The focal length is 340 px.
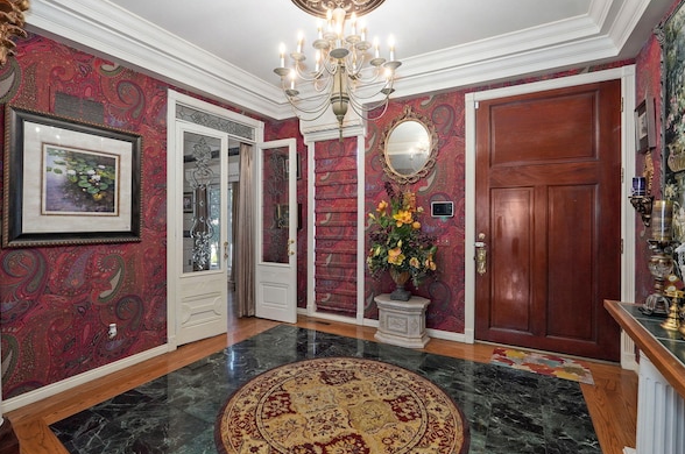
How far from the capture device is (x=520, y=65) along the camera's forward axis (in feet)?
10.5

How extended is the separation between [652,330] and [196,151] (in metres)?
3.85

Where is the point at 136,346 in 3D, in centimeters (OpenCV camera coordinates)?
(-188, 109, 309)

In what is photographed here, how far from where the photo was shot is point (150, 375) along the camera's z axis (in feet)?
9.27

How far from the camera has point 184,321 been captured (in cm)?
351

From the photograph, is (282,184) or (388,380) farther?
(282,184)

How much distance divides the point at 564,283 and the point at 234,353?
319 centimetres

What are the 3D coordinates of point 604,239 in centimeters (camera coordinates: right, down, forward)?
(233, 11, 311)

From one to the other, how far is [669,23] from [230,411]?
148 inches

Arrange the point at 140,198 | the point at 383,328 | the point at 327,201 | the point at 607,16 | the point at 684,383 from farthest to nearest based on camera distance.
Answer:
the point at 327,201
the point at 383,328
the point at 140,198
the point at 607,16
the point at 684,383

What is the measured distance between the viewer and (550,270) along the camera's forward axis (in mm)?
3299

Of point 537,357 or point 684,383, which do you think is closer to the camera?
point 684,383

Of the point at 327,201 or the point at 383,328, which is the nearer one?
the point at 383,328

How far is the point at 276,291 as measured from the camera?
441cm

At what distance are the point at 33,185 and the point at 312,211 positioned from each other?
2.77 metres

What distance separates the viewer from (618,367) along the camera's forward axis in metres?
3.05

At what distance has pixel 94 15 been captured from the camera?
2.47 m

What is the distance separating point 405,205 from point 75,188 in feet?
9.81

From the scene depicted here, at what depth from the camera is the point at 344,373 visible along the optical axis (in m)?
2.87

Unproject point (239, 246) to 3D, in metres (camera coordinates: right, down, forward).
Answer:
(-1.43, 0.26, 4.71)

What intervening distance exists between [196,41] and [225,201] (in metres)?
1.61

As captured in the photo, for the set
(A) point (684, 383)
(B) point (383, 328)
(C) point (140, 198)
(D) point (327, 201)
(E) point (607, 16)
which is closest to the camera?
(A) point (684, 383)

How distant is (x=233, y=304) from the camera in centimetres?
521
